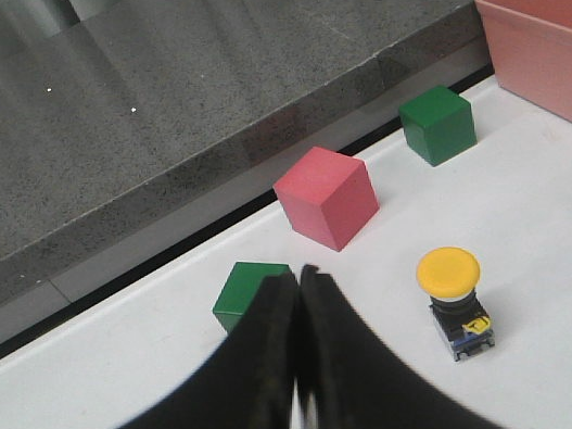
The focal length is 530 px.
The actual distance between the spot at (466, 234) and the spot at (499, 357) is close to 11.2 centimeters.
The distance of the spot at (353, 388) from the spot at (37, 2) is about 106.3 centimeters.
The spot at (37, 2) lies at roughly 94.8 centimeters from the camera.
